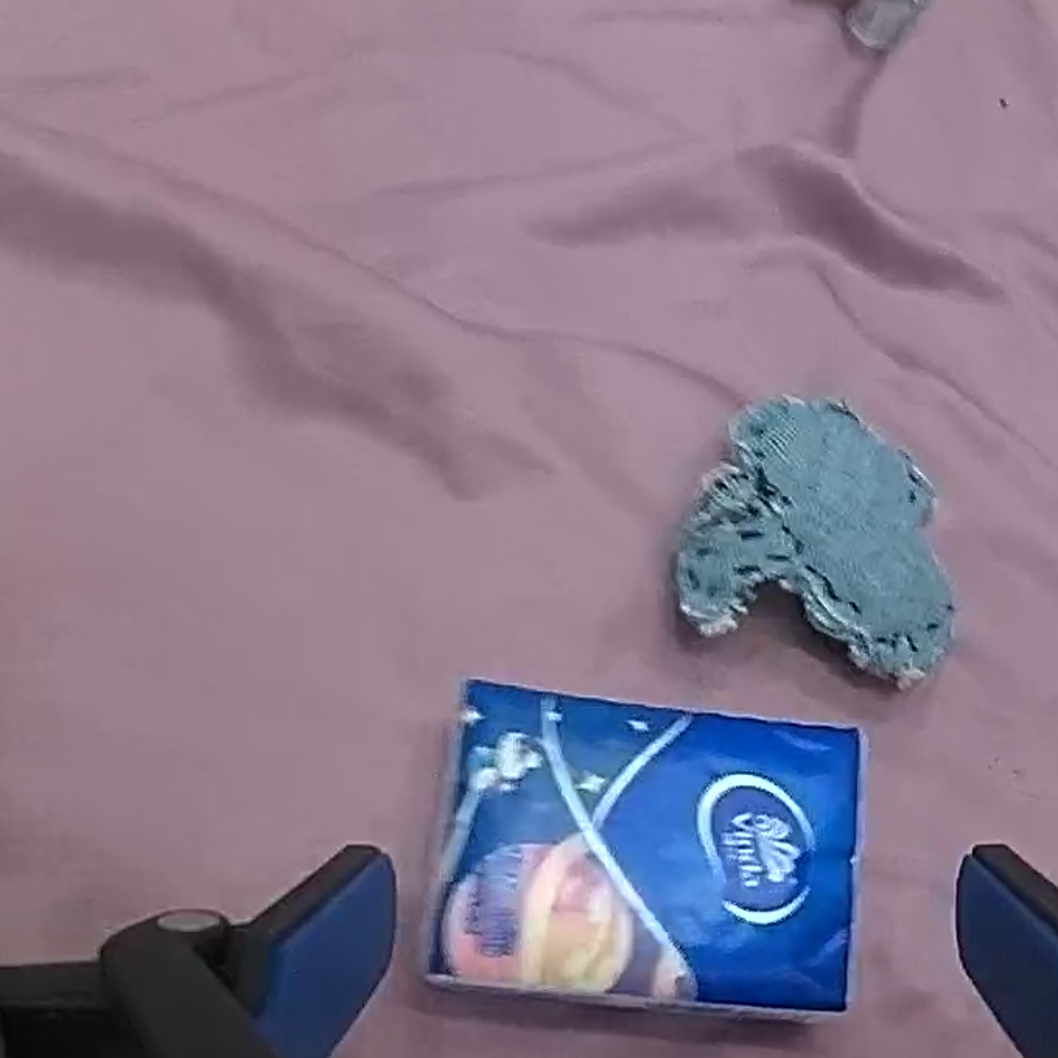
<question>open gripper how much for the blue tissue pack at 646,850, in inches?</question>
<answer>2.7 inches</answer>
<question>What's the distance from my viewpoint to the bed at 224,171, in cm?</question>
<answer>23.8 centimeters</answer>
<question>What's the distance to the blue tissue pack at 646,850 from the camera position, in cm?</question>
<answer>18.5 centimeters</answer>
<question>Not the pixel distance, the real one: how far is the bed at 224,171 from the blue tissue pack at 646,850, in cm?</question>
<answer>17.7 centimeters</answer>
